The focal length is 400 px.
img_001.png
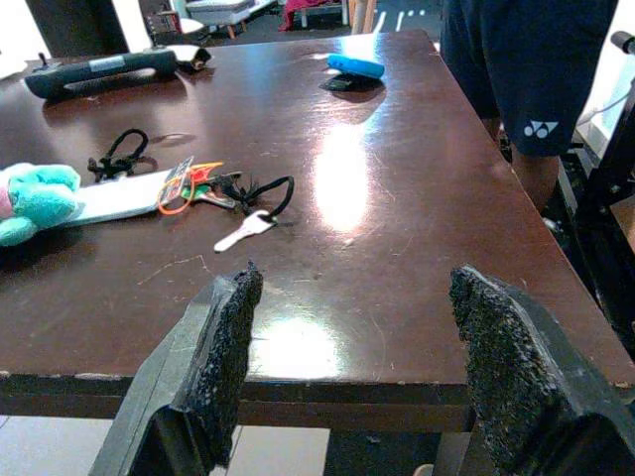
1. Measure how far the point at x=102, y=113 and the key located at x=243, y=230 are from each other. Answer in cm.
Approximately 36 cm.
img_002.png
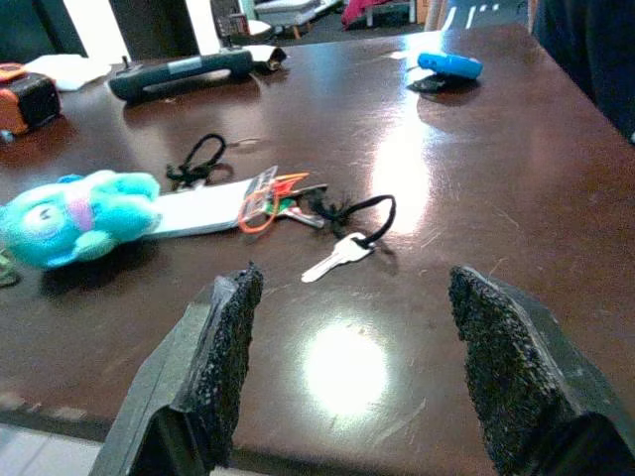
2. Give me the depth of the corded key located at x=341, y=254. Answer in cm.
That's 25 cm.
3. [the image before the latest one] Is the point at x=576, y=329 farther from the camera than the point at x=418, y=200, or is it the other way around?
The point at x=418, y=200, by depth.
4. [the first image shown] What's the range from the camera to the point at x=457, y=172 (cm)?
The point at x=457, y=172 sits about 34 cm away.
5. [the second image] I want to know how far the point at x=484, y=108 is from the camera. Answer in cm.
40 cm, roughly.
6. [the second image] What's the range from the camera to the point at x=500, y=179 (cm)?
Maybe 30 cm.
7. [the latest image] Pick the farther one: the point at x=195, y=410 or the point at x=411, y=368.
The point at x=411, y=368 is further.
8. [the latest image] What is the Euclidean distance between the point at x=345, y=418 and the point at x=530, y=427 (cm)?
Roughly 11 cm.
